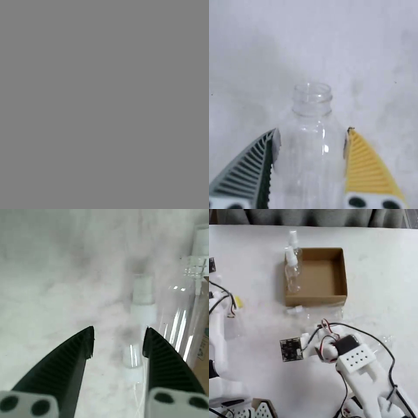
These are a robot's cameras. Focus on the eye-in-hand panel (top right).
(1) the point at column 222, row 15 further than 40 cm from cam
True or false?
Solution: False.
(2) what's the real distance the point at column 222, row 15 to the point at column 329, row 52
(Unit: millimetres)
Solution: My estimate is 88 mm.
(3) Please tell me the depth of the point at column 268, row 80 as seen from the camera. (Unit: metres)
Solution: 0.16 m, roughly.
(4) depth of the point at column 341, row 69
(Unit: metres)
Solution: It's about 0.16 m away.
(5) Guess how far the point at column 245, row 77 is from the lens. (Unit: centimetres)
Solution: Looks like 15 cm.
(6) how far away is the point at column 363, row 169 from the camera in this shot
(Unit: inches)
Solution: 4 in.
